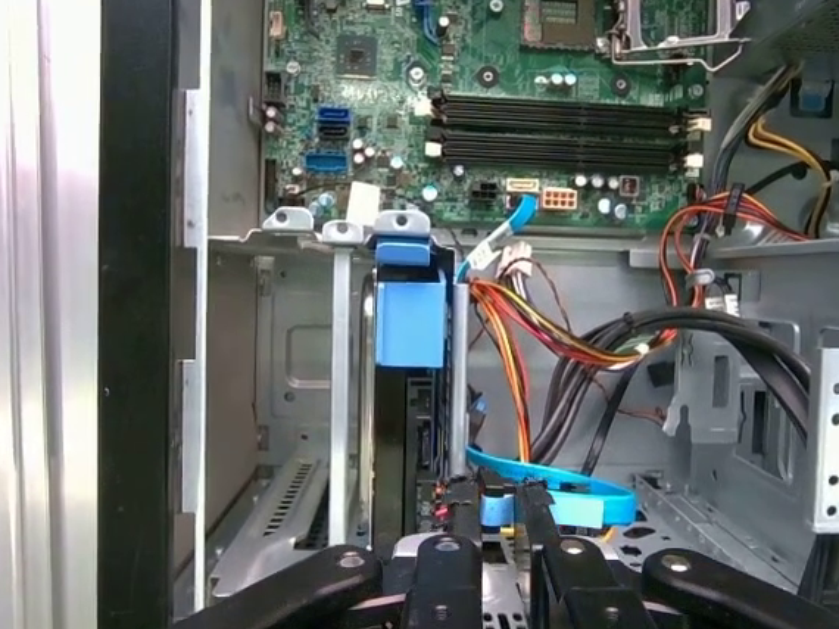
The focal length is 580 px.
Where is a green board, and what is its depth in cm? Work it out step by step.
Position in the image: (346, 49)
Endpoints: (265, 83), (704, 83)
Apparent span = 704 - 265 = 439 px
Physical span ≈ 24.2 cm
Depth = focal length * physical span / apparent span = 580 * 24.2 / 439 = 32.0 cm
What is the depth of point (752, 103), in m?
0.322
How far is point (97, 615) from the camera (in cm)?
15.9
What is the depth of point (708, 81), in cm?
33.8
